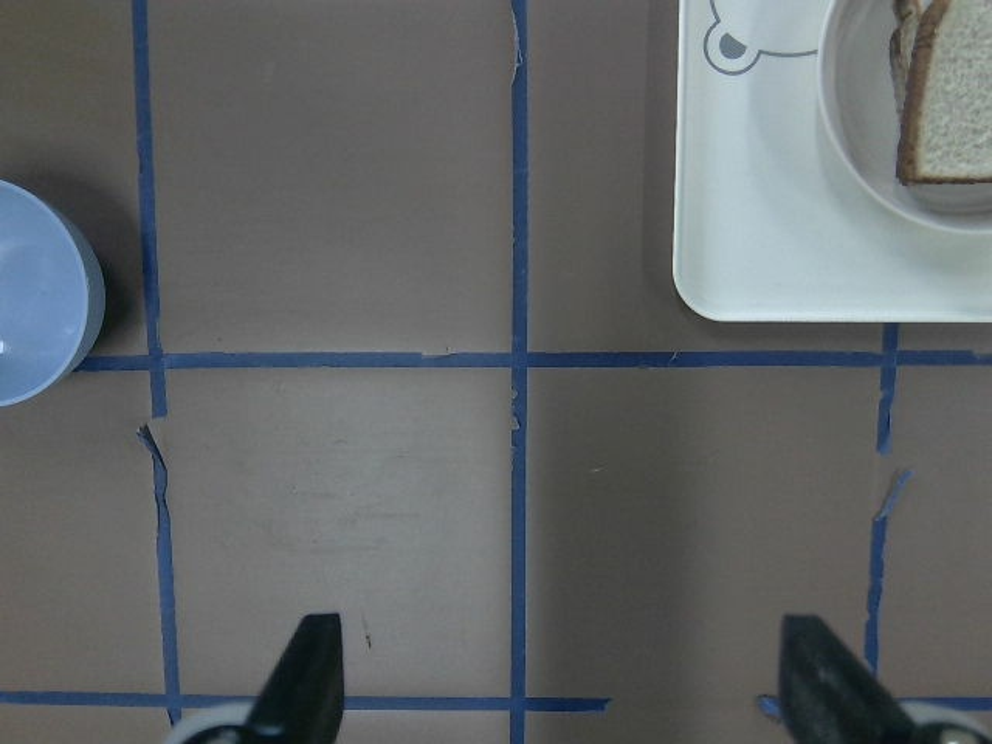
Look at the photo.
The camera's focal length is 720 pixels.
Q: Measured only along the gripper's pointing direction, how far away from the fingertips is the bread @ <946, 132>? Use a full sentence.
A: The axial distance from the jaws to the bread @ <946, 132> is 28.3 centimeters.
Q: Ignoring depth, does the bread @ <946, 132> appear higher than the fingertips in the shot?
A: Yes.
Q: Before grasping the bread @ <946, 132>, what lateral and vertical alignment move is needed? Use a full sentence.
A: To point right at the bread @ <946, 132>, I need to shift 24.7 centimeters to the right and 16.9 centimeters up.
